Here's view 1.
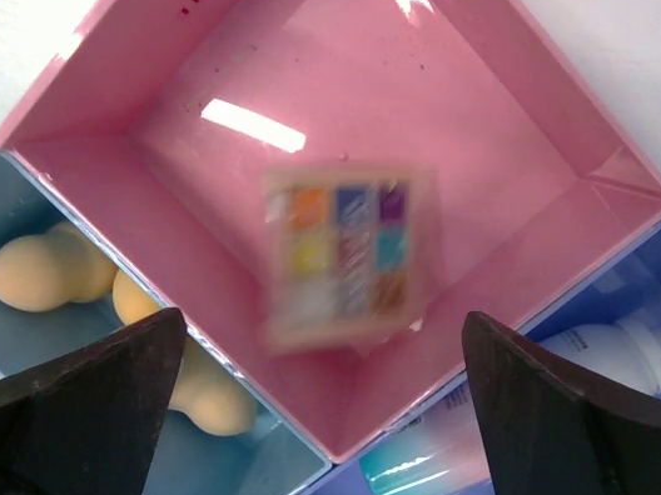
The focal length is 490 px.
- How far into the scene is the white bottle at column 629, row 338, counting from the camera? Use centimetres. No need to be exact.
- About 20 centimetres.
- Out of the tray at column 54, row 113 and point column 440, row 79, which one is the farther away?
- Point column 440, row 79.
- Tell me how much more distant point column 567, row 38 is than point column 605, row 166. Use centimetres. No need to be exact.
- About 3 centimetres.
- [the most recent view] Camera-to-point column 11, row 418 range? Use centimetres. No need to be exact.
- About 7 centimetres.
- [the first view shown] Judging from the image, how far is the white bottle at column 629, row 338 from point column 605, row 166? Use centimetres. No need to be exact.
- About 8 centimetres.
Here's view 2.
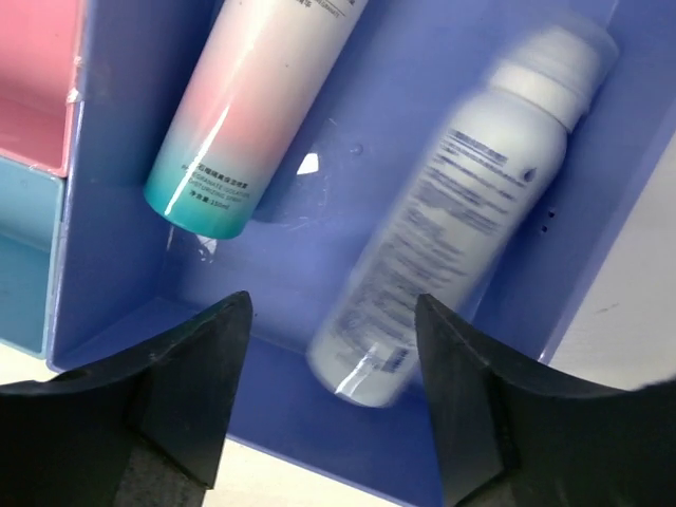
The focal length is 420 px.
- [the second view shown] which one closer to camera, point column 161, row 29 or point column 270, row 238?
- Point column 161, row 29.
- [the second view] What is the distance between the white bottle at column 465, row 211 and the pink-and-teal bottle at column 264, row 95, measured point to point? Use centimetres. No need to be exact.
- About 8 centimetres.
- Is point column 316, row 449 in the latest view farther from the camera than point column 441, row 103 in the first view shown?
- Nope.
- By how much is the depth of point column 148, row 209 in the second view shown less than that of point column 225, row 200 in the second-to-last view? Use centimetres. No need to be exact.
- 5 centimetres.
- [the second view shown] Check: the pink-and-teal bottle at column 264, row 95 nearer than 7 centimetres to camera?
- Nope.
